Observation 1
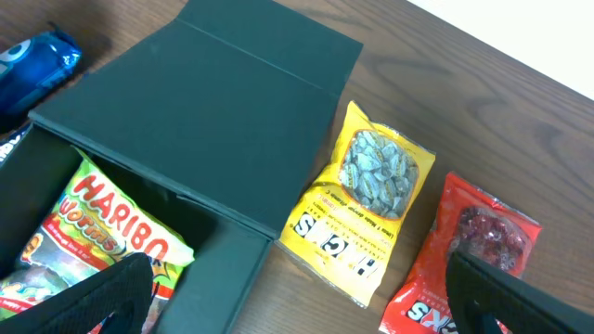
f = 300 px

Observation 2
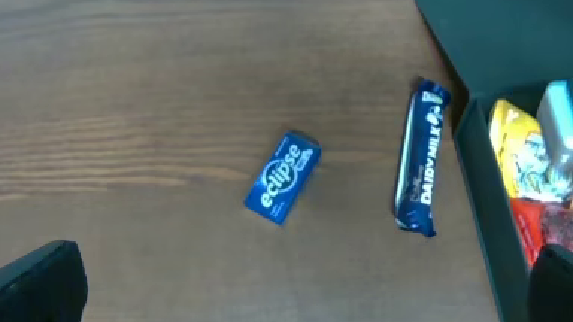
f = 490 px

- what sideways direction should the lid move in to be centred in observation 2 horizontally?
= left
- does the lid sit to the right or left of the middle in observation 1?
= left
